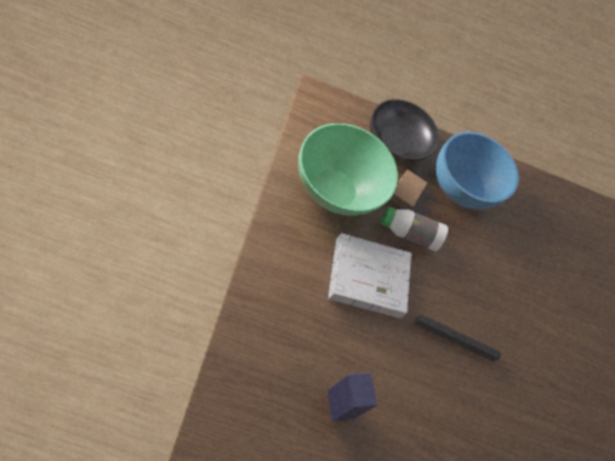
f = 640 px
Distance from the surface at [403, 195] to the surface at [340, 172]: 112 millimetres
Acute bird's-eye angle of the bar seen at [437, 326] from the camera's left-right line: 20°
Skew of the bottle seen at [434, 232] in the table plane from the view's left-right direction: 16°
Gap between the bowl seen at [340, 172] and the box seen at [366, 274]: 29 millimetres
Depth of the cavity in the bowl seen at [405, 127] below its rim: 34 millimetres
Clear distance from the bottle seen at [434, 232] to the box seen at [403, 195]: 18 millimetres
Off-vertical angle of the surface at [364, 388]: 90°
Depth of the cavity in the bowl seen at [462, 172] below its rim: 58 millimetres
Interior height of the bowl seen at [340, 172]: 66 millimetres
